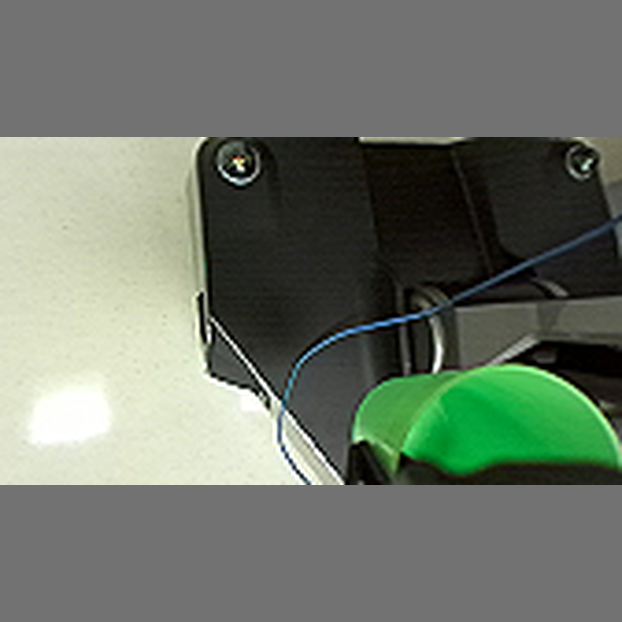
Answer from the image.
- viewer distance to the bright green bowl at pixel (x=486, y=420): 6.7 inches.
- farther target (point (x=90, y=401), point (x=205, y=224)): Point (x=90, y=401).
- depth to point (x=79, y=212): 26.3 inches.
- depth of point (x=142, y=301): 26.7 inches.
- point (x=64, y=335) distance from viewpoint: 25.9 inches.
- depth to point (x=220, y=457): 27.4 inches.
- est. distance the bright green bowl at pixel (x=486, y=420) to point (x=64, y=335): 29.5 inches.
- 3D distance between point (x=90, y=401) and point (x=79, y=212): 14.8 inches.
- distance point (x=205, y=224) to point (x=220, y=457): 19.7 inches.
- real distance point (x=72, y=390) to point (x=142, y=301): 8.5 inches.
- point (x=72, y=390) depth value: 25.8 inches.
